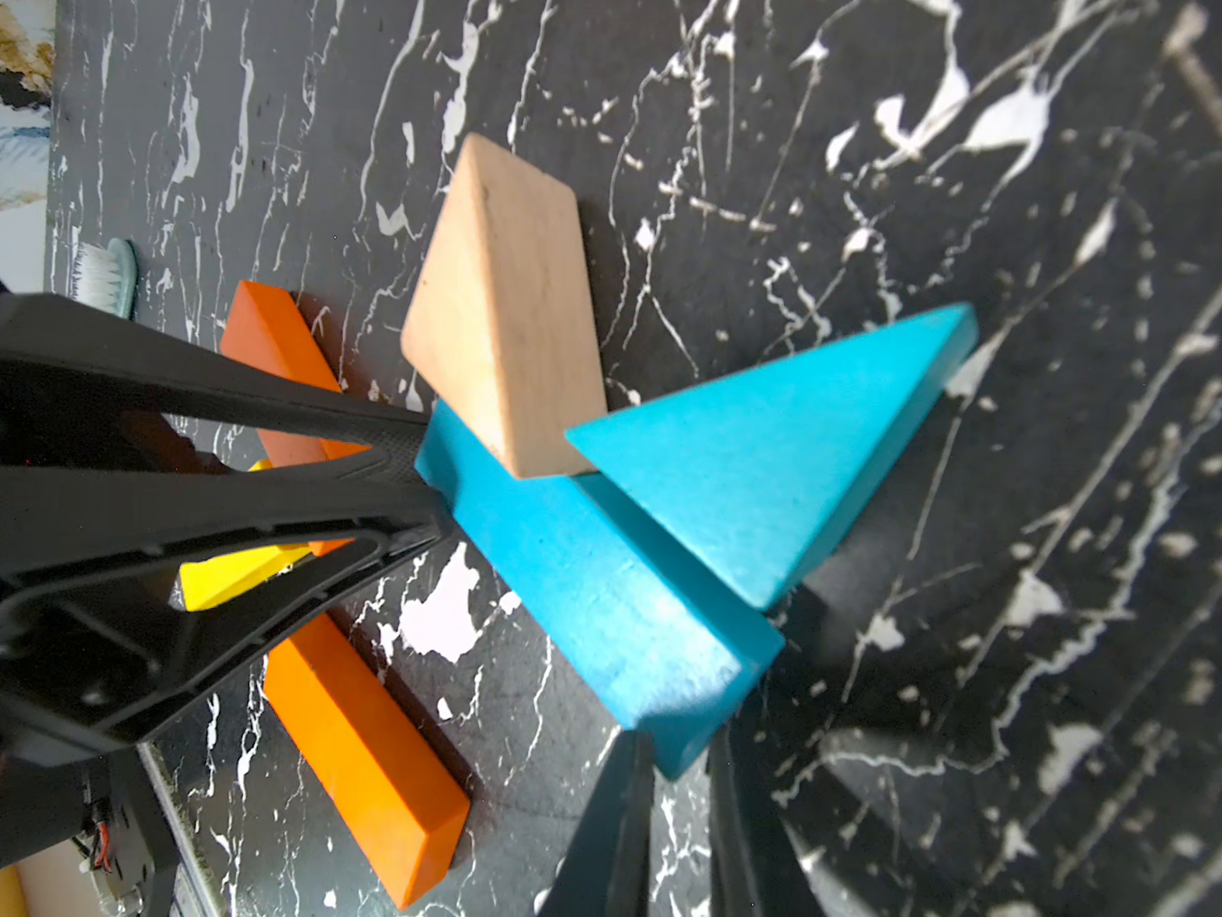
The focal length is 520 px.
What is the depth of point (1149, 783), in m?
0.07
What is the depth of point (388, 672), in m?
0.16
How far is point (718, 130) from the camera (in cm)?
9.8
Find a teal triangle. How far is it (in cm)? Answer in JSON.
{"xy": [754, 459], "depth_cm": 6.5}
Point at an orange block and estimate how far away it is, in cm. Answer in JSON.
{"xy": [402, 802], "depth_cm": 13.6}
